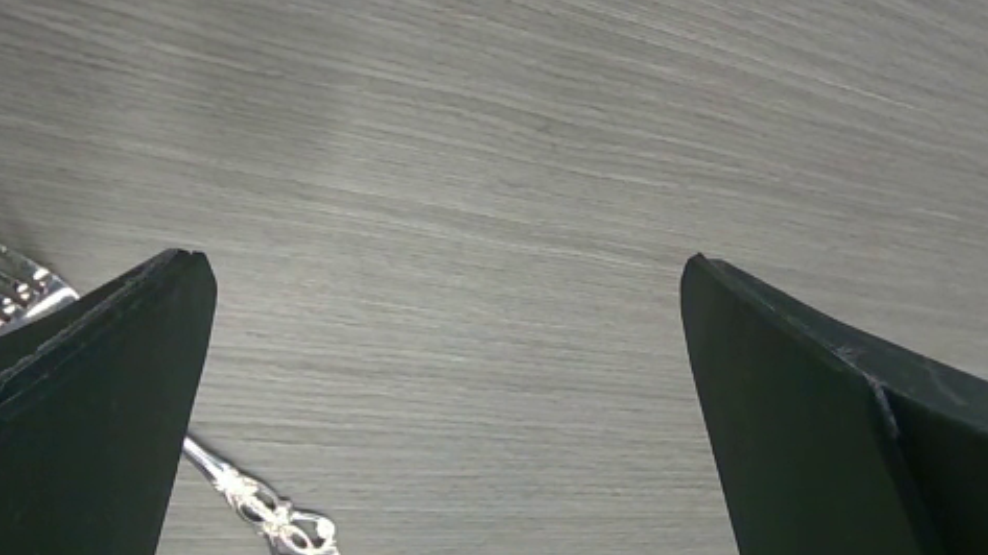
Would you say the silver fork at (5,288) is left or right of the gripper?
left
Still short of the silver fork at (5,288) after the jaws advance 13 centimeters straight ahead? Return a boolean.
False
